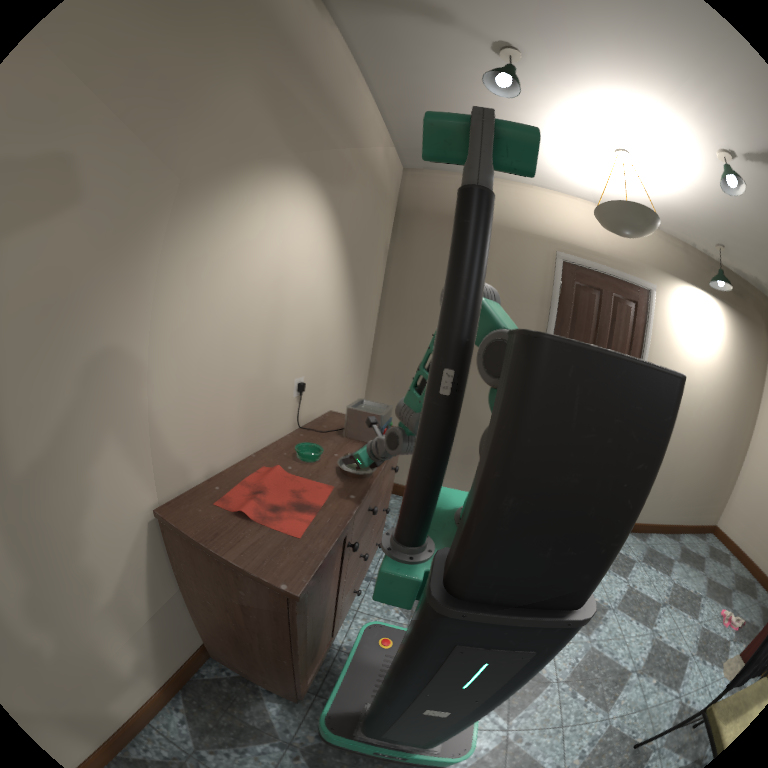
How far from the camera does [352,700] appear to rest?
1.757 feet

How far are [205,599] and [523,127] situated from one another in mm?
1209

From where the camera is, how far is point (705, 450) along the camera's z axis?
5.072ft

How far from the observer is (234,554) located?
497 mm

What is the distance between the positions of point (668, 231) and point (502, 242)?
151.1 cm

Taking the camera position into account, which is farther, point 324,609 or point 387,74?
point 387,74

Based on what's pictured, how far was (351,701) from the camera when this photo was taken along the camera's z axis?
0.531 meters

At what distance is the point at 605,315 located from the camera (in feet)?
5.629

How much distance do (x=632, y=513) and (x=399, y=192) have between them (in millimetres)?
2339

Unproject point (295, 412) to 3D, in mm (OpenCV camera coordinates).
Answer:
(-376, 121, 1238)

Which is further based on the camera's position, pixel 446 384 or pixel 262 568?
pixel 262 568

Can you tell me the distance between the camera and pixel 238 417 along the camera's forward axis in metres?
0.865

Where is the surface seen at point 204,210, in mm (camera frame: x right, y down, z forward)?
(-421, -407, 537)

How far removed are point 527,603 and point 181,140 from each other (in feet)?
3.225

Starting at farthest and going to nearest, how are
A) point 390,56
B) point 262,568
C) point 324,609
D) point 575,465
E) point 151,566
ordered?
1. point 390,56
2. point 324,609
3. point 151,566
4. point 262,568
5. point 575,465

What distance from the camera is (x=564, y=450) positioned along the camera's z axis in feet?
0.739

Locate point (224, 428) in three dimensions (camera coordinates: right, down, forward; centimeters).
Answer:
(-47.5, 13.3, 80.5)

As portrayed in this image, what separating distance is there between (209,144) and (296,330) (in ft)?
2.440

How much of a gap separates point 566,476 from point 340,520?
603 mm

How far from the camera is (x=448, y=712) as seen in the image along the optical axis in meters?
0.300

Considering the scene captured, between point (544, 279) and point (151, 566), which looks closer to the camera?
point (151, 566)

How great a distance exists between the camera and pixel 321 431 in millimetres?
1251

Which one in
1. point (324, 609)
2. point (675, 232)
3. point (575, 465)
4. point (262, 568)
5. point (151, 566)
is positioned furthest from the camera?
point (675, 232)
